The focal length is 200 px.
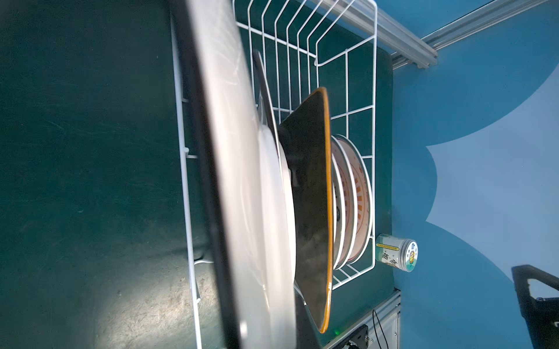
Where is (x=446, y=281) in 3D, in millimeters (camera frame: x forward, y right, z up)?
(585, 517, -242)

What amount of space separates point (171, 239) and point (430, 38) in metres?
0.76

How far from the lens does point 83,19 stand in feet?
0.72

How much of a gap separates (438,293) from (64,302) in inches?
33.94

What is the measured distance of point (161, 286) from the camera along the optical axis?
278 mm

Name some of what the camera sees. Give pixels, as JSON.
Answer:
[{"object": "dish rack", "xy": [371, 90]}, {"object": "plates", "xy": [272, 196]}]

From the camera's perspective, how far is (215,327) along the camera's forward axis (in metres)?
0.33

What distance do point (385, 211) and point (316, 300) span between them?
552 mm

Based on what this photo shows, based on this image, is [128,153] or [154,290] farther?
[154,290]

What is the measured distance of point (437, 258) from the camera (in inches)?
23.54

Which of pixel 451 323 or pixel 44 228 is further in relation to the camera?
pixel 451 323

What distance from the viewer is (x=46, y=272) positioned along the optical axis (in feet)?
0.70

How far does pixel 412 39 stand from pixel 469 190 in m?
0.39

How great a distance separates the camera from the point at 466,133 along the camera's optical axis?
20.22 inches

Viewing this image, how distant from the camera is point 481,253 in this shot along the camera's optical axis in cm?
51.9

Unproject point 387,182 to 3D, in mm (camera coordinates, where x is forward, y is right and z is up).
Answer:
(624, 360, 34)

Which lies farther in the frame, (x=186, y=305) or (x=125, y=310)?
(x=186, y=305)

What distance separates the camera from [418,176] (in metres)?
0.61
